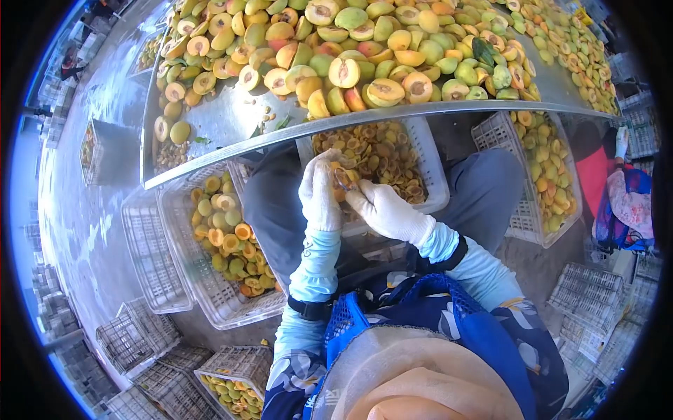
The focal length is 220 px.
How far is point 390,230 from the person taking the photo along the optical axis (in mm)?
291

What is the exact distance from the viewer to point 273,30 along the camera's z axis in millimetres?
313

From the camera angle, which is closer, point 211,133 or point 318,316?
point 318,316

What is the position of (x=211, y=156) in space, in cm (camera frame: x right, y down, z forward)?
(-25.8, -9.1, 37.0)

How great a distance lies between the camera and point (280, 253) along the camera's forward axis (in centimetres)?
39.9

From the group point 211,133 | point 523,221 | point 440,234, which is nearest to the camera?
point 440,234

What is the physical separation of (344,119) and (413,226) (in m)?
0.212

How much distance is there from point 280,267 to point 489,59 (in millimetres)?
646

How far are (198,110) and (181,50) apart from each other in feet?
0.583

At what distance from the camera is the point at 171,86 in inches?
13.76

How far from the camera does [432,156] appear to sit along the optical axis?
1.709 feet

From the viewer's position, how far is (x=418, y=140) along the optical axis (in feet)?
1.866

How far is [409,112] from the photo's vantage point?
35.0 centimetres

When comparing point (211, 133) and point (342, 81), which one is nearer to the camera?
point (342, 81)

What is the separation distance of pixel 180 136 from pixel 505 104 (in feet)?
2.497

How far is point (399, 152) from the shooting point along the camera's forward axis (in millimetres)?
636

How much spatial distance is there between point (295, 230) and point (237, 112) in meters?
0.292

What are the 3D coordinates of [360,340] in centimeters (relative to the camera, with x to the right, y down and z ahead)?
(2.3, 15.5, 20.5)

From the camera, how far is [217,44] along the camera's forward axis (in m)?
0.322

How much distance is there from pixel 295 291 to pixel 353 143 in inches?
18.14

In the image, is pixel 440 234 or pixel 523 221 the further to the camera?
pixel 523 221

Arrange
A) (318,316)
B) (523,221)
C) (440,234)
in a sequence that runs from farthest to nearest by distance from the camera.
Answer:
(523,221)
(318,316)
(440,234)

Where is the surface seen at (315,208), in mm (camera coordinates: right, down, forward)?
(-35, 9, 302)
